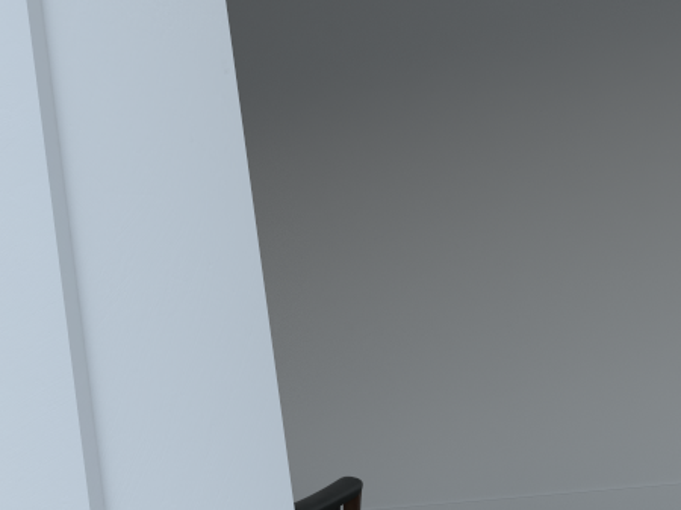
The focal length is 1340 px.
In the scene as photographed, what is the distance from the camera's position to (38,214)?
57.4 inches

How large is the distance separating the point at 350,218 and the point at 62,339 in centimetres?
577

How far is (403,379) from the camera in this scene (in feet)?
23.4

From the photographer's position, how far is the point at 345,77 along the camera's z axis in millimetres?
7191

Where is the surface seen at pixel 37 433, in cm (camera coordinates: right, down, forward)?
(-33, 19, 146)

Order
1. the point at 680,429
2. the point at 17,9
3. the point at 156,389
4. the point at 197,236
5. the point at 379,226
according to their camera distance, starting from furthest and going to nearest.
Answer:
the point at 379,226 > the point at 680,429 > the point at 17,9 > the point at 197,236 > the point at 156,389

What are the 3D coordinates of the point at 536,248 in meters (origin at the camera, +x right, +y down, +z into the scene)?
(1.00, -0.03, 6.84)

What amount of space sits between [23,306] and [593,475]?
18.5 feet

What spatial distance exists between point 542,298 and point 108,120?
5856mm

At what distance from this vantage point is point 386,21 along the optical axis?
7099 mm

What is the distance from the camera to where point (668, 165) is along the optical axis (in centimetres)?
659

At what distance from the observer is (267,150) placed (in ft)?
24.2

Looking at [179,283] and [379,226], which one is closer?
[179,283]

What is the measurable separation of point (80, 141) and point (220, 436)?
1.03 feet

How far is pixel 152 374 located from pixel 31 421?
0.39 m

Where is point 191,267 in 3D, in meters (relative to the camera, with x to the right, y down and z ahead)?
(-0.13, 0.01, 1.22)

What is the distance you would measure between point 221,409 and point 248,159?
621 cm

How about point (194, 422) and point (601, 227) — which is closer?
point (194, 422)

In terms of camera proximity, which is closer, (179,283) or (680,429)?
(179,283)

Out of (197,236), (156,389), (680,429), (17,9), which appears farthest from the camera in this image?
(680,429)

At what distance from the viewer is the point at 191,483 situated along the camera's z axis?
117cm

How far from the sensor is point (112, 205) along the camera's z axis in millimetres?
1109

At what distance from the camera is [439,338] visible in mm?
7041
